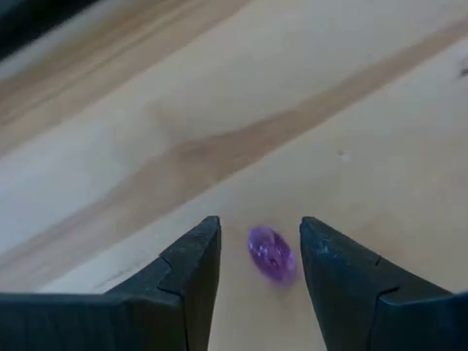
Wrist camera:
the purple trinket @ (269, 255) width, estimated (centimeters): 1.5
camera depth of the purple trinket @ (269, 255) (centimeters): 12.3
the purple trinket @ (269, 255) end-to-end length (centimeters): 2.5
